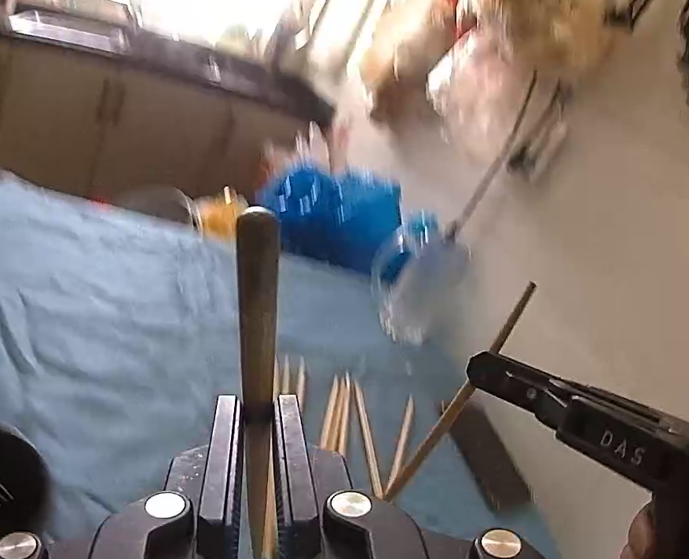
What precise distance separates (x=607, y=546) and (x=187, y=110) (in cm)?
154.4

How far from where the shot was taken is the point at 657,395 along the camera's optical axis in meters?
0.535

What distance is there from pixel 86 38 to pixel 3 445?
155.5 centimetres

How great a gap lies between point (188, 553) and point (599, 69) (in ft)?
2.877

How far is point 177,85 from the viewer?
53.90 inches

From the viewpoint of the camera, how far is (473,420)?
60.6 centimetres

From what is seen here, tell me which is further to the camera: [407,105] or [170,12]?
[170,12]

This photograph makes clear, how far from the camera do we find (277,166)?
4.474ft

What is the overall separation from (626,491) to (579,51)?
0.640 meters

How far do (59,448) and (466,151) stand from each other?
81.0cm

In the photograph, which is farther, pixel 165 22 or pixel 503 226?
pixel 165 22

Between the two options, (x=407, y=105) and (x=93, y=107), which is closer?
(x=407, y=105)

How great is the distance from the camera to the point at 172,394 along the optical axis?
1.350 feet

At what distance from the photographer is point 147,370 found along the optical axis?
0.418 m

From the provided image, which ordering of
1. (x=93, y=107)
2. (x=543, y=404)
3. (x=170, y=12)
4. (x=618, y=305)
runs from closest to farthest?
(x=543, y=404), (x=618, y=305), (x=93, y=107), (x=170, y=12)

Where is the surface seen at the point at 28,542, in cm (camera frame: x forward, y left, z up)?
(5.7, 4.9, -4.3)

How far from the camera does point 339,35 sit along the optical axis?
160.9 cm

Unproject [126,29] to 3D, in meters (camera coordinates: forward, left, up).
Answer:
(1.531, 0.794, 0.972)

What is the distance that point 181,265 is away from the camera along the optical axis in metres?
0.590

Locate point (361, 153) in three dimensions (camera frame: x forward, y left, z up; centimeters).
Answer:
(136.6, -5.6, 36.2)

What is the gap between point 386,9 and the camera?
127.9 cm

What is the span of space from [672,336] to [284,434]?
63.1 centimetres

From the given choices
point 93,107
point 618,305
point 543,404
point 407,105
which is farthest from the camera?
point 93,107
